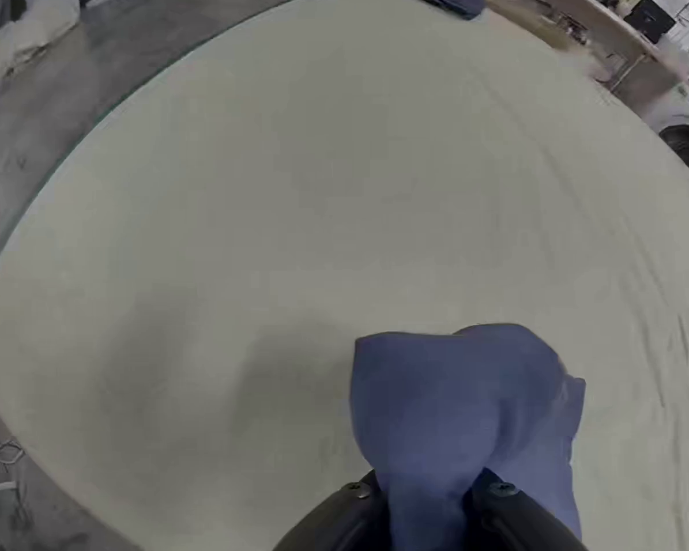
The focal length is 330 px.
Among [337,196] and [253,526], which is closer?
[253,526]

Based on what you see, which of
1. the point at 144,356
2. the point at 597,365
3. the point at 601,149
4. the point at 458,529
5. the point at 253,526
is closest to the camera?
the point at 458,529

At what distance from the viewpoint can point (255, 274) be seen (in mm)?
229

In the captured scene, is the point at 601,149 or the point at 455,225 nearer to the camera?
the point at 455,225

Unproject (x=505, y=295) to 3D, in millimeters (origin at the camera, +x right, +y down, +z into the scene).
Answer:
(133, 15, 250)

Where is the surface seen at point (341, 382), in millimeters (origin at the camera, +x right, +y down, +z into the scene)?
(-4, 69, 207)

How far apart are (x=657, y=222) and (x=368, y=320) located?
0.51 meters

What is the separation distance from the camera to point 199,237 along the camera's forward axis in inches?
9.27

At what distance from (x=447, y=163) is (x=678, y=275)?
0.41m

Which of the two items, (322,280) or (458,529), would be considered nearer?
(458,529)

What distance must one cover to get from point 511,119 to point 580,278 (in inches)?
9.27

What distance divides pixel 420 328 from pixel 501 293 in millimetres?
84

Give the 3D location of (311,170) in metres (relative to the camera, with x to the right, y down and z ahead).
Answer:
(-0.030, -0.088, 0.274)

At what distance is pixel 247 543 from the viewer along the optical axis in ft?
0.52

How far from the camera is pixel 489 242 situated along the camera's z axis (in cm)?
27.0

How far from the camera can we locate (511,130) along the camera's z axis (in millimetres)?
355

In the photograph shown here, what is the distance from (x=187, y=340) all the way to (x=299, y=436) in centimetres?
9.7

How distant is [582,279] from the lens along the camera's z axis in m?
0.27

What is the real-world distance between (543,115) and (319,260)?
1.369ft

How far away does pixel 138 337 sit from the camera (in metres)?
0.20

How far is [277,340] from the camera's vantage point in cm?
21.3

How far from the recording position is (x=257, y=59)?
341mm

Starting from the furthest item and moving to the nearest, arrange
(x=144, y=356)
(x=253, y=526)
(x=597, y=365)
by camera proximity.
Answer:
(x=597, y=365) → (x=144, y=356) → (x=253, y=526)
